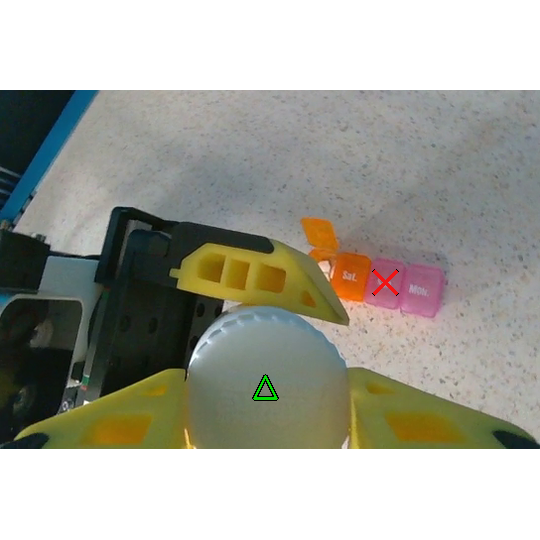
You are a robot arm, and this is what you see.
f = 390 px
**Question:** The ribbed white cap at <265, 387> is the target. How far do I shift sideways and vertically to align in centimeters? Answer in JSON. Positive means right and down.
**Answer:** {"right_cm": 0.0, "down_cm": -0.7}

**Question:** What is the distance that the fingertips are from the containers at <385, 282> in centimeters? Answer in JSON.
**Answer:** {"answer_cm": 24.7}

